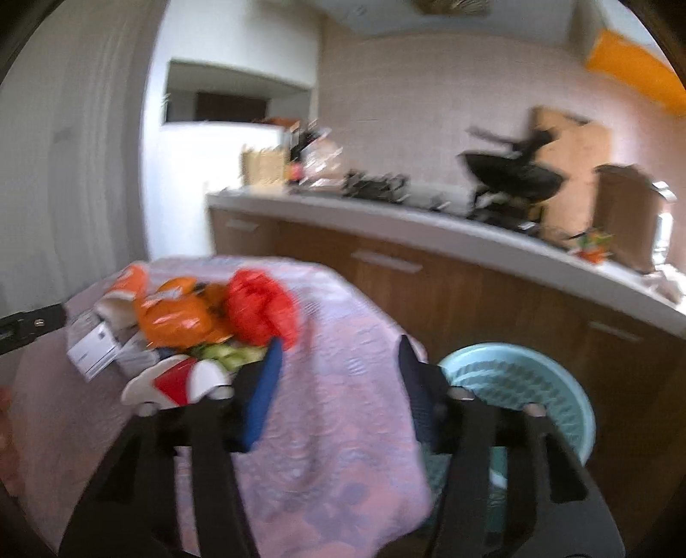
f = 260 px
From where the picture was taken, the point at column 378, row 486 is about 6.0 inches away.
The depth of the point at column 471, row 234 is 15.8 inches.
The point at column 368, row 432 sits 7.9 inches from the camera.
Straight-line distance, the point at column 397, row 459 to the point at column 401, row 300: 15.0 inches.
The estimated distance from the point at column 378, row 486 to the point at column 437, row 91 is 45.7 inches.
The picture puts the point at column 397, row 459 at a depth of 7.1 inches.
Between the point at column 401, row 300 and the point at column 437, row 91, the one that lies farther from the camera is the point at column 437, row 91.
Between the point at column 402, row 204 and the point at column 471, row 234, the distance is 8.3 inches.
